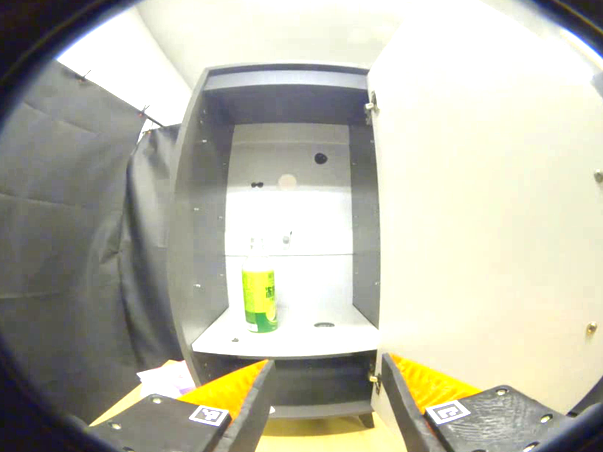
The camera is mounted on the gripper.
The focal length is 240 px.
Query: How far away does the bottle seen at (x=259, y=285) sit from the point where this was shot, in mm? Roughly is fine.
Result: 427
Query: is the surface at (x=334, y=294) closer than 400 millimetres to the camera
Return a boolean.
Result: False
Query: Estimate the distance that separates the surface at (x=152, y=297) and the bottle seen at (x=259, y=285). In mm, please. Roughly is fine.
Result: 860
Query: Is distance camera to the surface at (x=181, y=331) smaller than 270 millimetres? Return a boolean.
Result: False
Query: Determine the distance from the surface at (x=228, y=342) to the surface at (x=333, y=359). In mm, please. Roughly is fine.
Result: 414
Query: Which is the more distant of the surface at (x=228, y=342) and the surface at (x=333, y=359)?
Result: surface at (x=333, y=359)
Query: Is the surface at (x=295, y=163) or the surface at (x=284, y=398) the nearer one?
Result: surface at (x=284, y=398)
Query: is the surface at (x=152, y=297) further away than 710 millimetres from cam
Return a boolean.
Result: True
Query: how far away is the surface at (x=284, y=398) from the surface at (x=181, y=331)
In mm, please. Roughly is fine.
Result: 337
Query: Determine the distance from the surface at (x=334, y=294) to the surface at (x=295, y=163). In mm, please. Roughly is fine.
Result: 465
